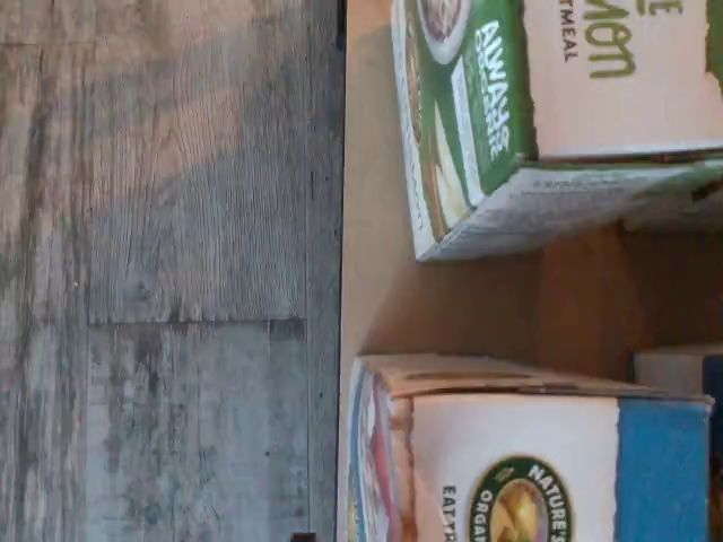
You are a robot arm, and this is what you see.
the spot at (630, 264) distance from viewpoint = 34.2 cm.
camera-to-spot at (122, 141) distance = 42.7 cm.
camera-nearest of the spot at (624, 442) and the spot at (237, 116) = The spot at (624, 442).
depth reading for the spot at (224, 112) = 42.9 cm.
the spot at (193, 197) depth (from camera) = 42.4 cm.
